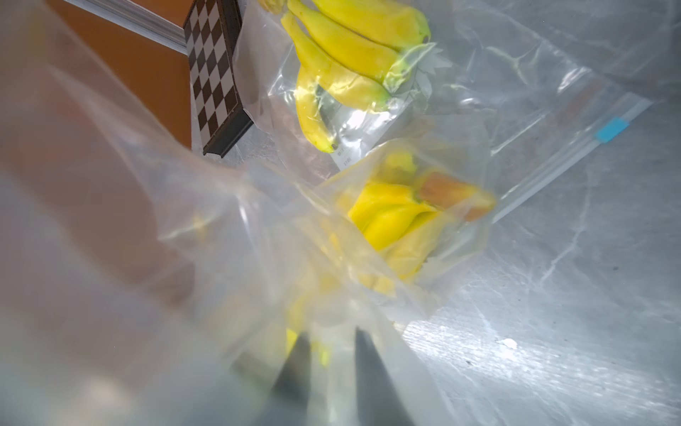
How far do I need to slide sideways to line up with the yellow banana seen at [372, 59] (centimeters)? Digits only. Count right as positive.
3.7
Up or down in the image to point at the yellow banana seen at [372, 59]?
up
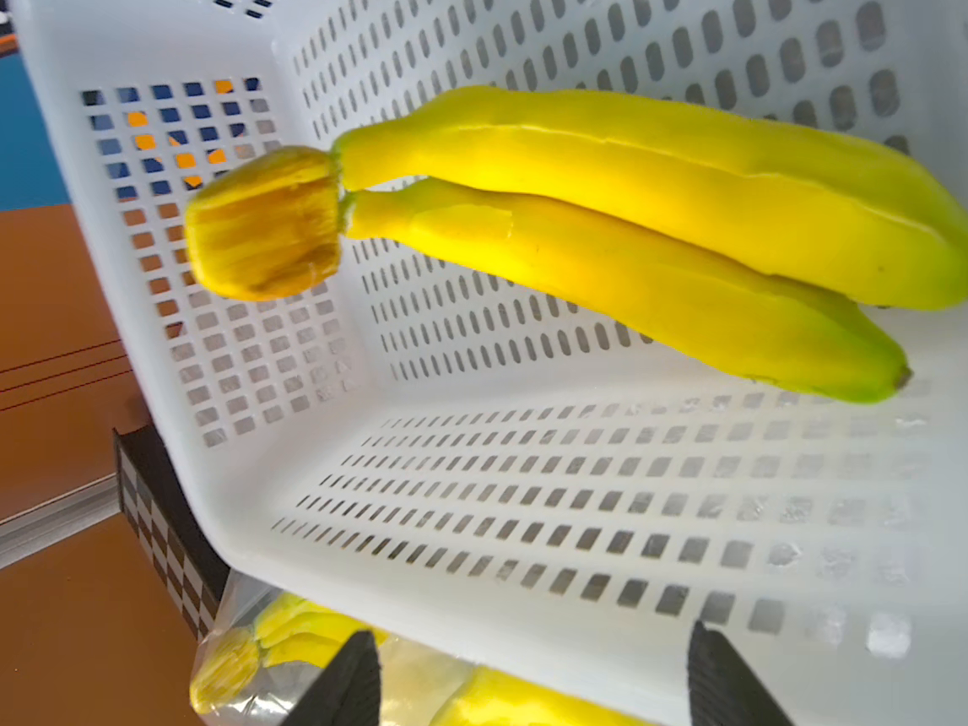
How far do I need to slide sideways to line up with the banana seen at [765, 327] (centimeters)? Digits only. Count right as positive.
5.5
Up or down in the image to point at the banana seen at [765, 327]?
up
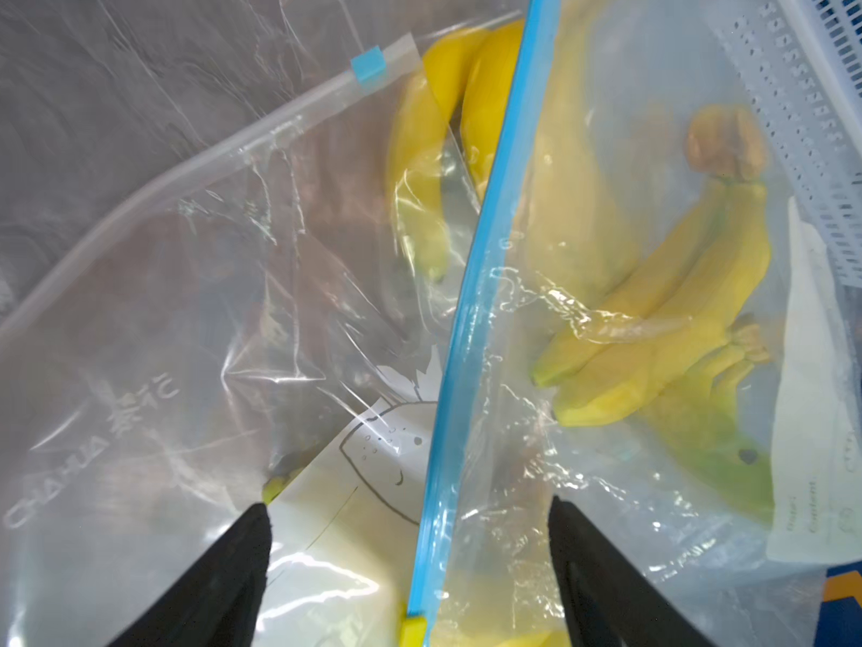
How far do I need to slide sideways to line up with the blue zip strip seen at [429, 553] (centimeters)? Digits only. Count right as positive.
0.5
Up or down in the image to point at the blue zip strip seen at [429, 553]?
down
